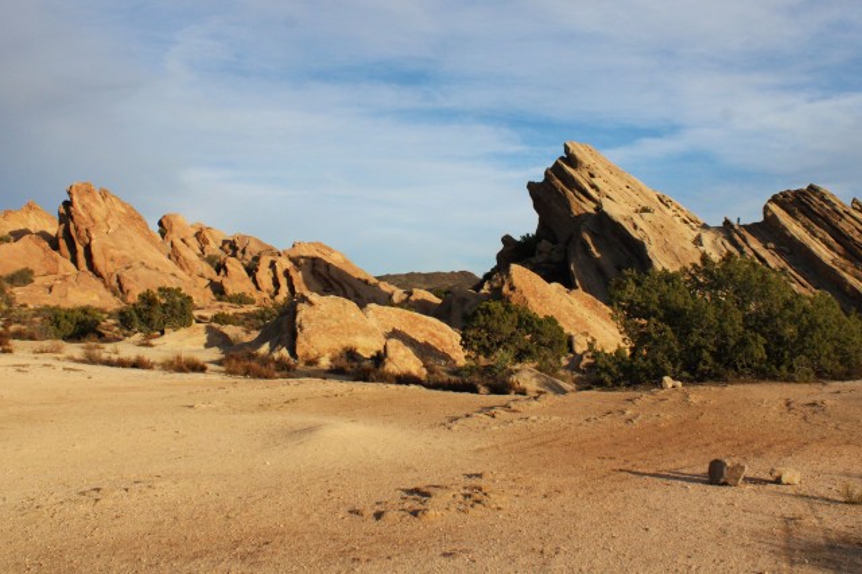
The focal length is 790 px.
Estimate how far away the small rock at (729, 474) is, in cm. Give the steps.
Endpoints: (707, 472), (746, 472)
Real span ≈ 39.1 cm
Span in the image = 746 - 707 = 39 px
Distance from the camera = focal length * real span / span in the image = 790 * 39.1 / 39 = 792.0 cm
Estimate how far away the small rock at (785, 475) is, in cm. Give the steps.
Endpoints: (769, 476), (801, 476)
Real span ≈ 32.1 cm
Span in the image = 801 - 769 = 32 px
Distance from the camera = focal length * real span / span in the image = 790 * 32.1 / 32 = 792.5 cm
